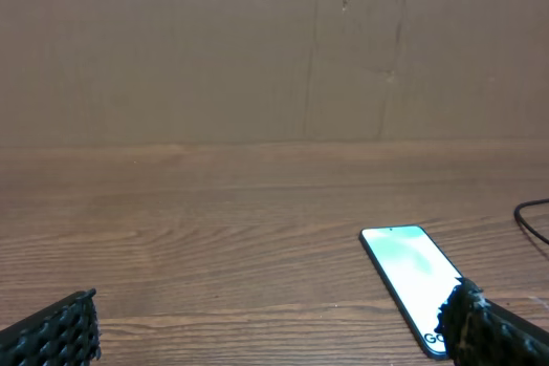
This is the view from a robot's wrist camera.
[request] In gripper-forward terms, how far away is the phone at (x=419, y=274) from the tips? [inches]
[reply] That'd be 7.4 inches.
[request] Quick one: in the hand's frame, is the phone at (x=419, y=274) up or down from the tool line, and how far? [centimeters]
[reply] It's 14.6 centimeters down in the gripper's frame.
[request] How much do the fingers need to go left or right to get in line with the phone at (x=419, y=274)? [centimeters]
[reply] About 15.5 centimeters right.
